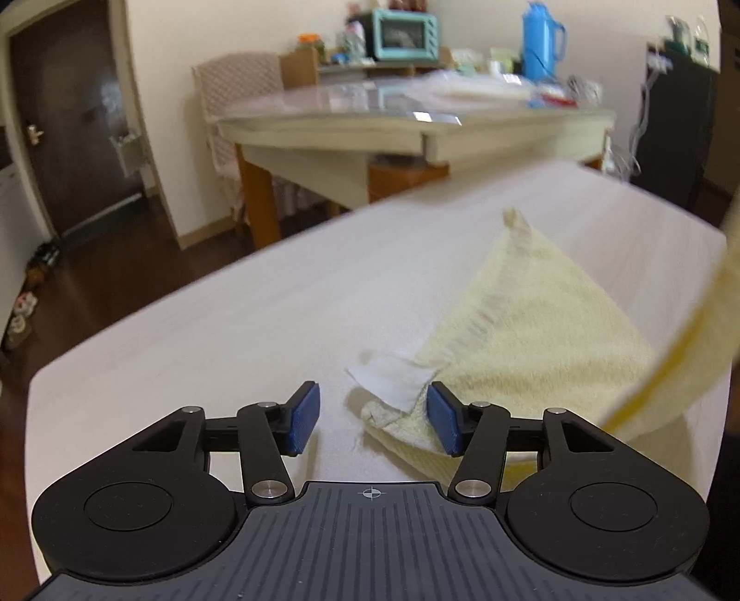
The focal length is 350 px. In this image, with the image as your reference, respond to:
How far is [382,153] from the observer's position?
0.424 meters

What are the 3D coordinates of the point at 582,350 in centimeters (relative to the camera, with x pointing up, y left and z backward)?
(-2.8, -13.3, -18.7)

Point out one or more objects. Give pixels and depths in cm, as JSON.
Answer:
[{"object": "pale yellow towel", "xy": [532, 333], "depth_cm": 20.4}]

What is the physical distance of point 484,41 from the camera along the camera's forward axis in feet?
4.379

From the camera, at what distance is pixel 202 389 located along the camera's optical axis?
0.631ft

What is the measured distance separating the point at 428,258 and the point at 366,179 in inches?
8.78

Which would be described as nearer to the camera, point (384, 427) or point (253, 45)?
point (384, 427)

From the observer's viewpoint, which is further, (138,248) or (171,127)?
(138,248)

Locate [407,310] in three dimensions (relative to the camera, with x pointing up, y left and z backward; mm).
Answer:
(-4, -26, -237)

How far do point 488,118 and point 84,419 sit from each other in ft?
1.767

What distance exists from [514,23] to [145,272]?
223.6 centimetres

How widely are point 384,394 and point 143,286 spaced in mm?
1671

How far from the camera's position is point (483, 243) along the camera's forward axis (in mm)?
301

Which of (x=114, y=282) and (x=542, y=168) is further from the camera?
(x=114, y=282)

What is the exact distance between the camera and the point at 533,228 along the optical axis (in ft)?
0.964

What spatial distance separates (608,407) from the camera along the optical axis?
0.469 feet

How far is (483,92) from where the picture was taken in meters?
0.487

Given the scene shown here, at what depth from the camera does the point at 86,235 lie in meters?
2.057
